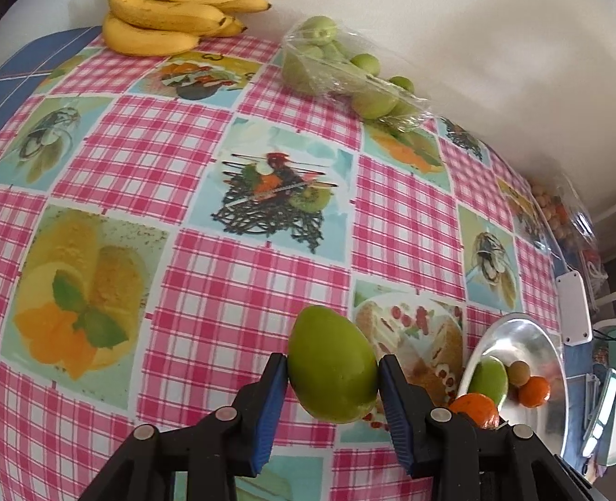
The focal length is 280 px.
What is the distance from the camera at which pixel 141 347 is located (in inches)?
5.37

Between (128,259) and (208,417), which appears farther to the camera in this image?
(128,259)

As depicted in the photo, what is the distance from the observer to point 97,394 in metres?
0.114

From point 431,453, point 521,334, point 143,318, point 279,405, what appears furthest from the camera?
point 521,334

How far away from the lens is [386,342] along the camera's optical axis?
0.616 ft

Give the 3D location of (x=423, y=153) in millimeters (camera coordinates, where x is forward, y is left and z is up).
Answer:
(305, -135, 120)

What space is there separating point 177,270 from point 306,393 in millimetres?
110

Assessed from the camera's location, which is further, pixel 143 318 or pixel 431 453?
pixel 143 318

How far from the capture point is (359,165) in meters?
0.253

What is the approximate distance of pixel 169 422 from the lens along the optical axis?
12.3 cm

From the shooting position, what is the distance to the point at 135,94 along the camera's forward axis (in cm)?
20.9

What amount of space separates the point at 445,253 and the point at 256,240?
0.175 m

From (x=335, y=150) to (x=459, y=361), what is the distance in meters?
0.218

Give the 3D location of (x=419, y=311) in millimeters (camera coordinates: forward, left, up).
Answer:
(207, -88, -47)

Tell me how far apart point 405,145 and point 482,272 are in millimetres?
167

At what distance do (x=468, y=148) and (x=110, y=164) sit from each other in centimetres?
45.2

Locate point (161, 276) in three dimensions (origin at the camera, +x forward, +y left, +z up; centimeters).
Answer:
(15.8, 9.1, -1.4)

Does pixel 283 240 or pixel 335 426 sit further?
pixel 283 240

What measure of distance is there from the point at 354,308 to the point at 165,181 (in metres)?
0.165

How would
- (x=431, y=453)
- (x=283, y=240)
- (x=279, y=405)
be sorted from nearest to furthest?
(x=431, y=453) < (x=279, y=405) < (x=283, y=240)

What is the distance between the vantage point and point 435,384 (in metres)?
0.186

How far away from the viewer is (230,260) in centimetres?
17.7

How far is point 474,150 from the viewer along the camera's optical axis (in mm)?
373
